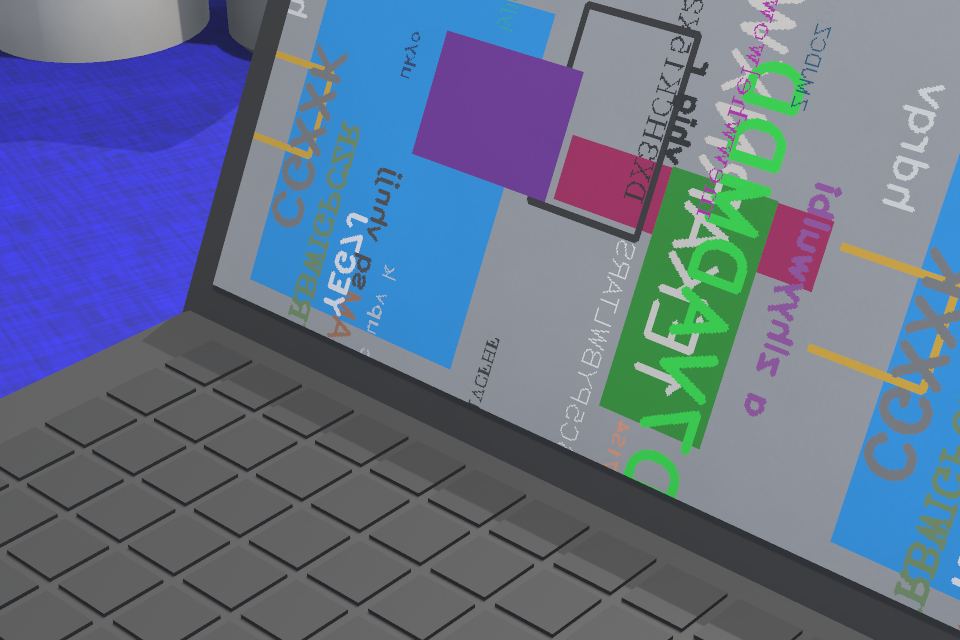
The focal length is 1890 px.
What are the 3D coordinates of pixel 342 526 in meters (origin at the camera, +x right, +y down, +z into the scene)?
(-0.031, 0.047, 0.427)

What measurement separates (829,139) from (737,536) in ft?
0.287

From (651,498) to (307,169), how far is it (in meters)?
0.135

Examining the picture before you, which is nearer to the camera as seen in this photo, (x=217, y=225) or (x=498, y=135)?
(x=498, y=135)

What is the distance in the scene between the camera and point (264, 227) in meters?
0.502

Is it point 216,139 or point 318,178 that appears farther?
point 216,139

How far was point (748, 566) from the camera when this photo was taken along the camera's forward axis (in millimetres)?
407

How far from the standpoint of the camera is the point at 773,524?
403mm

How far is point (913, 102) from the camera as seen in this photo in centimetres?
38.9

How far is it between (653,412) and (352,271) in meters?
0.098

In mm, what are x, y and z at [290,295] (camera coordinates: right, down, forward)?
(-50, -6, 495)

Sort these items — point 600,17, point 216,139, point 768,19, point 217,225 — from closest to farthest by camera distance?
1. point 768,19
2. point 600,17
3. point 217,225
4. point 216,139

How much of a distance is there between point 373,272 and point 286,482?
6.4cm

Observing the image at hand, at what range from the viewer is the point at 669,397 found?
1.382 feet

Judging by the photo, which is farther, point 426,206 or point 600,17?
point 426,206

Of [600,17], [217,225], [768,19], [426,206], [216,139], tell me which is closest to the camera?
[768,19]

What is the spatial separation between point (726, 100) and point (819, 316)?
0.054 meters

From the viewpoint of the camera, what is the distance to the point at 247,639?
39.1cm

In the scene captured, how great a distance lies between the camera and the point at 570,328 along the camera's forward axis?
43.9cm

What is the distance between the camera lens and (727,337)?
41.3 cm

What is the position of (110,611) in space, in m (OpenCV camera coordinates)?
(-0.078, 0.062, 0.400)

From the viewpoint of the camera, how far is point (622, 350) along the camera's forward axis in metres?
0.430

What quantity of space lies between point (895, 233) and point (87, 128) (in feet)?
1.168
